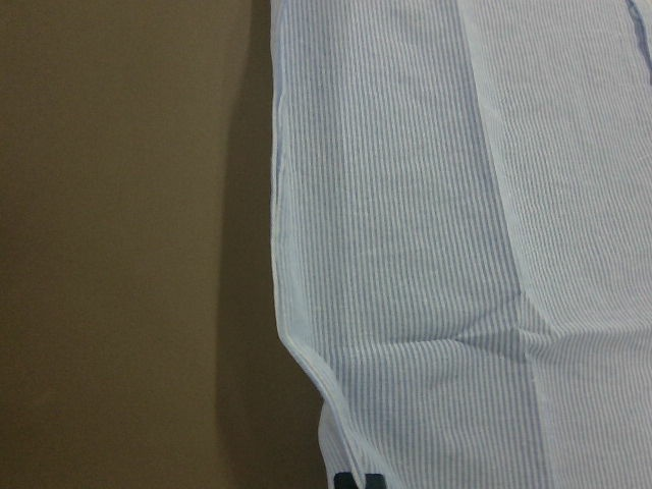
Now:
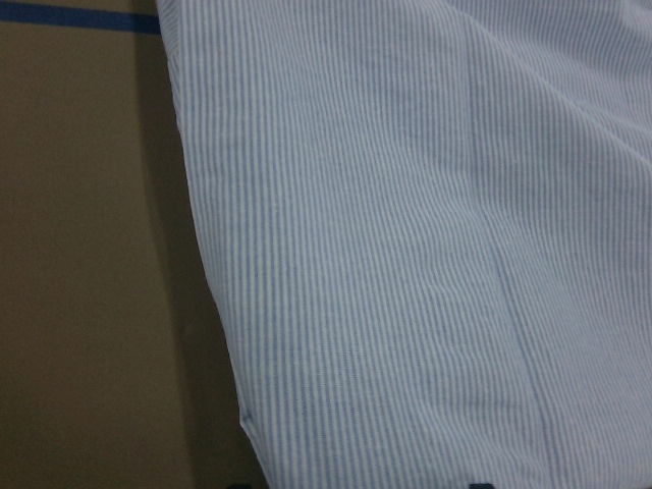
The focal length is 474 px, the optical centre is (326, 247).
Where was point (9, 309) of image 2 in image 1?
out of view
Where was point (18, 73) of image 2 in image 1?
out of view
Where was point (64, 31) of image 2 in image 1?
out of view
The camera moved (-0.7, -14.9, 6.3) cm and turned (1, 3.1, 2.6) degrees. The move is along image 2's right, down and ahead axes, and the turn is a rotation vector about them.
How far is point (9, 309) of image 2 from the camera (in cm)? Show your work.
Same point in image 1: out of view, so can't triangulate
Estimated depth ≈ 15.7 cm
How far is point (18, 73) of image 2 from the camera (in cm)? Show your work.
Same point in image 1: out of view, so can't triangulate
Estimated depth ≈ 18.3 cm
